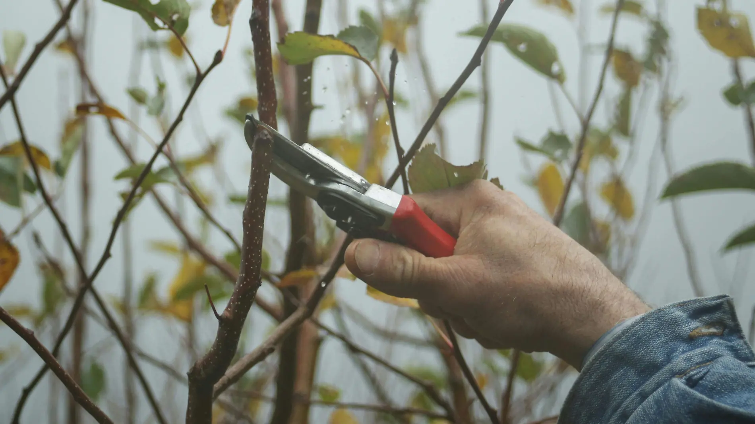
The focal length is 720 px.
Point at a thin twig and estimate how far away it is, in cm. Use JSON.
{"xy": [392, 116], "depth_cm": 40.7}
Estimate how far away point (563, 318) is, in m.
0.427
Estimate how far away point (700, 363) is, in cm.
40.3
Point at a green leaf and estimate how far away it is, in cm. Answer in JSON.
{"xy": [526, 47], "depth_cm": 46.7}
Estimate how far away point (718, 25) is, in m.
0.515
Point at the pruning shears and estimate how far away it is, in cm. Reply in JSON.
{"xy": [353, 197], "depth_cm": 38.9}
